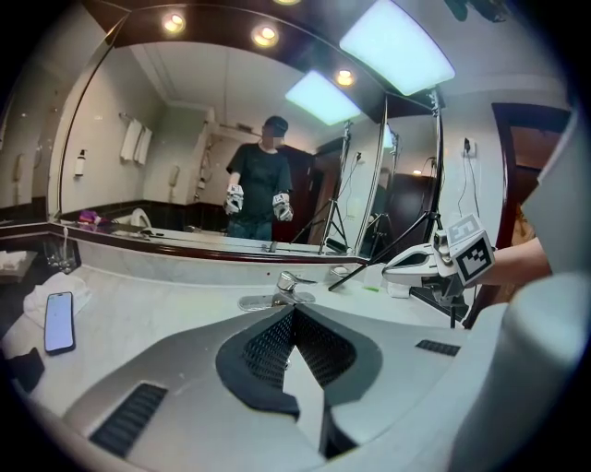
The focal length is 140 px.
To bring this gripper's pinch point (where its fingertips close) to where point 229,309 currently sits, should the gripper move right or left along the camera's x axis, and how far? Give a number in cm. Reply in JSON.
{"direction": "left", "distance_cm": 19.0}

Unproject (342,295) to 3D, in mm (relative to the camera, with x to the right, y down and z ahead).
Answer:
(211, 265, 550)

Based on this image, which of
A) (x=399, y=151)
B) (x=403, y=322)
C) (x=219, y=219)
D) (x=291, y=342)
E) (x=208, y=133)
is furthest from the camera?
(x=219, y=219)

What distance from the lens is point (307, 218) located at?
206.2 centimetres

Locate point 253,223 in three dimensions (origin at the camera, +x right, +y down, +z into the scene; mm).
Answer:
(-326, -88, 1111)

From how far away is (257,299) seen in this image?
420 millimetres

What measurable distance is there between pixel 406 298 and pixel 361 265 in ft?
1.071

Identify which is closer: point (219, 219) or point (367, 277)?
point (367, 277)

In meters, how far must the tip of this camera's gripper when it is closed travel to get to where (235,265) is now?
0.384

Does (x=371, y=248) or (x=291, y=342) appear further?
(x=371, y=248)

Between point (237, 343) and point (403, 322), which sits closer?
point (237, 343)

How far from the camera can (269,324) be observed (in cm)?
7.5

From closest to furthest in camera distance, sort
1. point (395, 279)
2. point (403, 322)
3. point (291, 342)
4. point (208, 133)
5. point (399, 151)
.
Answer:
point (291, 342), point (395, 279), point (403, 322), point (399, 151), point (208, 133)

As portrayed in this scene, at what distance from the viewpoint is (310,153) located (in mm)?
1713

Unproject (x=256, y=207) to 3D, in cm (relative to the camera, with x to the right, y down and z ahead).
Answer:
(-29.1, -20.8, 106.3)

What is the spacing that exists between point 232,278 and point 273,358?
42.4 cm

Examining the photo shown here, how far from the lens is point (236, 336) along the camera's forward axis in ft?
0.199

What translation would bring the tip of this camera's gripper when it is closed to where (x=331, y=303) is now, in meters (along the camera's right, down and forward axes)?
(0.139, 0.212, 0.374)

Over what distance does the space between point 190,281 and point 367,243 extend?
1.058m

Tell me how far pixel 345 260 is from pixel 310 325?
2.070ft

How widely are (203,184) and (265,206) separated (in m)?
1.364

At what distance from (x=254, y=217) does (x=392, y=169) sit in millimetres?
1105

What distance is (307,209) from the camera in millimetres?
2008

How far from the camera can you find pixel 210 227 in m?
1.959

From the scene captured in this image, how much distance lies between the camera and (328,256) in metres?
0.608

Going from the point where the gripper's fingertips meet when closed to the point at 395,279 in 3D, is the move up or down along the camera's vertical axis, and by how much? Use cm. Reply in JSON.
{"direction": "down", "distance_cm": 2.9}

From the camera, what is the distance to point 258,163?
0.983 meters
